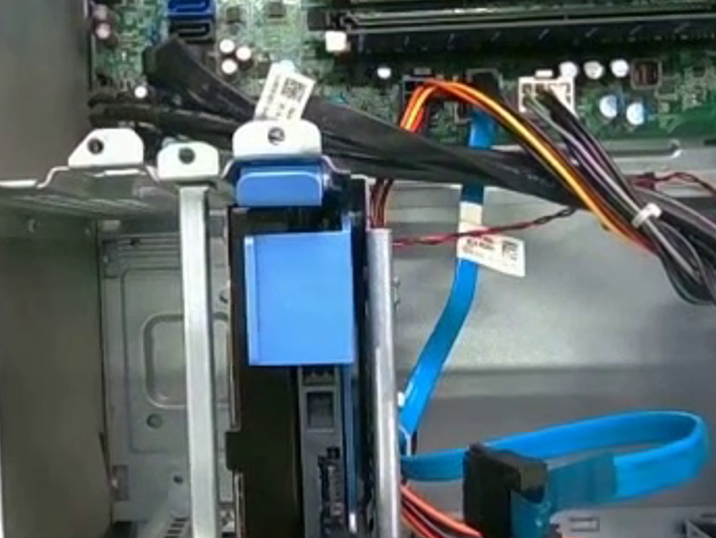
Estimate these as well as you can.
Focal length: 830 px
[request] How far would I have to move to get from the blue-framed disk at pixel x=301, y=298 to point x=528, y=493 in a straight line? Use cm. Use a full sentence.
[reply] The actual distance between the blue-framed disk at pixel x=301, y=298 and point x=528, y=493 is close to 6.7 cm.
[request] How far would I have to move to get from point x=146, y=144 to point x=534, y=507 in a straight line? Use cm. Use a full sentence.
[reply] The actual distance between point x=146, y=144 and point x=534, y=507 is close to 18.7 cm.
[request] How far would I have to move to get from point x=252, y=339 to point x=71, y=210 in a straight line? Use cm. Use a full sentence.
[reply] The actual distance between point x=252, y=339 and point x=71, y=210 is close to 10.5 cm.
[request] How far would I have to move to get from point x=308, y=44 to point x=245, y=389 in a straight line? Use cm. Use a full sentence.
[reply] The actual distance between point x=308, y=44 and point x=245, y=389 is close to 17.1 cm.
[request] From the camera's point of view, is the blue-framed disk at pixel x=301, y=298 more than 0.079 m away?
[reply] Yes
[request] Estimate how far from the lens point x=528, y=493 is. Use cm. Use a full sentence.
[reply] The camera is separated from point x=528, y=493 by 18.2 cm.
